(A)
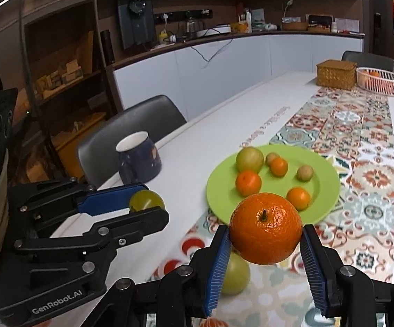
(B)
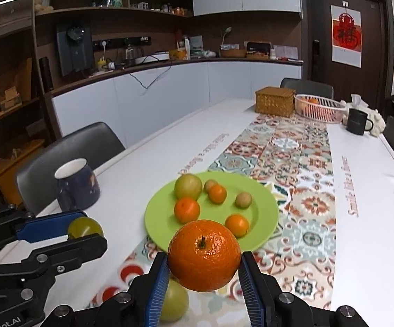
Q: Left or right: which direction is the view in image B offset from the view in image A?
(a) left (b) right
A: b
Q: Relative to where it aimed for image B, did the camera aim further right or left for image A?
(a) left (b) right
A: a
